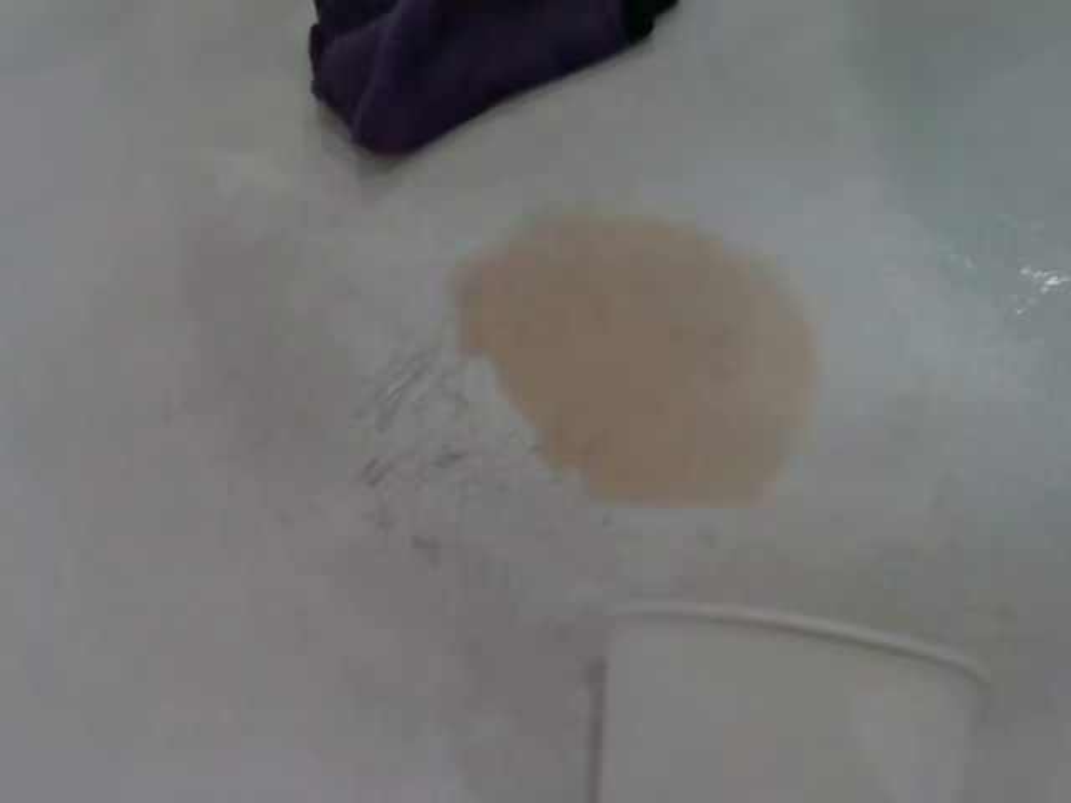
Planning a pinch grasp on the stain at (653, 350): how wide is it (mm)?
103 mm, roughly.

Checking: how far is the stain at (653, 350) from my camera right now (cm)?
Depth: 31.0 cm.

